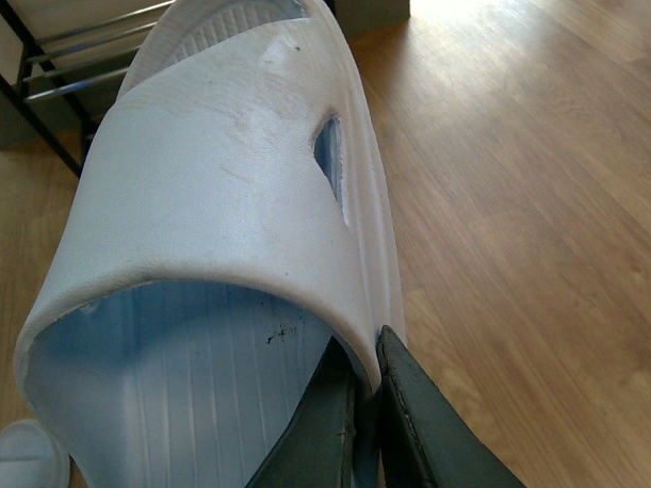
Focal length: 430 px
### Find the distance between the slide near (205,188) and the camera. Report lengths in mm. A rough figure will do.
76

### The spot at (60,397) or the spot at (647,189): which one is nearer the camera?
spot at (60,397)

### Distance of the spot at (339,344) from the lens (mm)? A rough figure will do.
82

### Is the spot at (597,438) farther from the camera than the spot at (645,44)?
No.

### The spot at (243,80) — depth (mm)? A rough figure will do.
91

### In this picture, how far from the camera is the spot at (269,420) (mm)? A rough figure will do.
124

